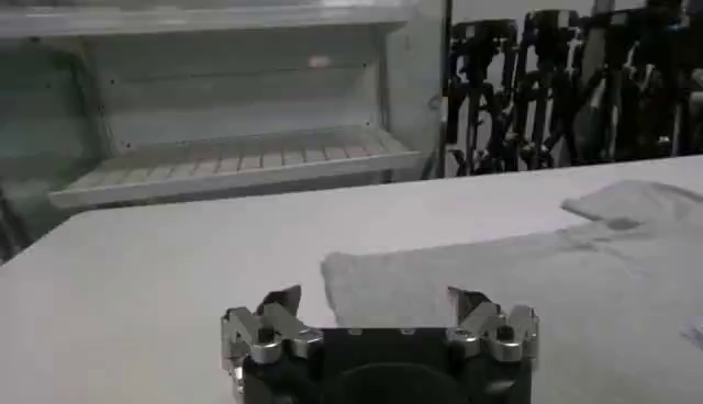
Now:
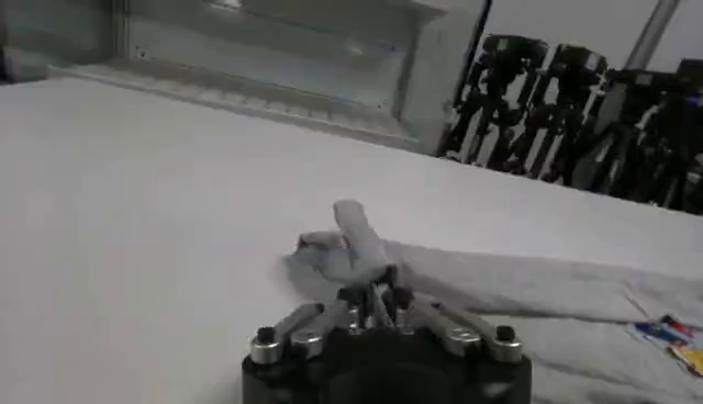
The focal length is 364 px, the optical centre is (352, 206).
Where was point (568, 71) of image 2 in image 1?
[541, 35]
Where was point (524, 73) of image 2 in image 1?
[500, 53]
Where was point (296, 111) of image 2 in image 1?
[290, 158]
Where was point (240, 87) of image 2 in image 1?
[229, 149]
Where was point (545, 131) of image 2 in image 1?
[535, 102]
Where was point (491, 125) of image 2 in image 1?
[481, 114]
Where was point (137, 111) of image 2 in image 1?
[152, 232]
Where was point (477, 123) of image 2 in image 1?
[467, 111]
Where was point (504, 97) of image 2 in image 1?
[486, 80]
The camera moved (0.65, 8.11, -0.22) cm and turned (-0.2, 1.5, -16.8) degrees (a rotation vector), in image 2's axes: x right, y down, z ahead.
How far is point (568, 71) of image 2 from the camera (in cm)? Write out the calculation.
Match in image 1: (541, 35)
Lens distortion: small
Without the rotation = (541, 35) rotated by (0.2, -1.5, 16.8) degrees = (570, 96)
Parallax in y = 96 - 71 = 25 px
Pixels from centre = 96 - 206 = -110 px
Depth = (focal length × move down - pixels from centre × move ahead) / parallax = (364 × 8.11 - (-110) × (-0.22)) / 25 = (2952.04 - 24.2) / 25 = 2927.84 / 25 = 117.1 cm
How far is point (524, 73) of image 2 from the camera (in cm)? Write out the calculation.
Match in image 1: (500, 53)
Lens distortion: small
Without the rotation = (500, 53) rotated by (0.2, -1.5, 16.8) degrees = (527, 101)
Parallax in y = 101 - 73 = 28 px
Pixels from centre = 101 - 206 = -105 px
Depth = (focal length × move down - pixels from centre × move ahead) / parallax = (364 × 8.11 - (-105) × (-0.22)) / 28 = (2952.04 - 23.1) / 28 = 2928.94 / 28 = 104.6 cm
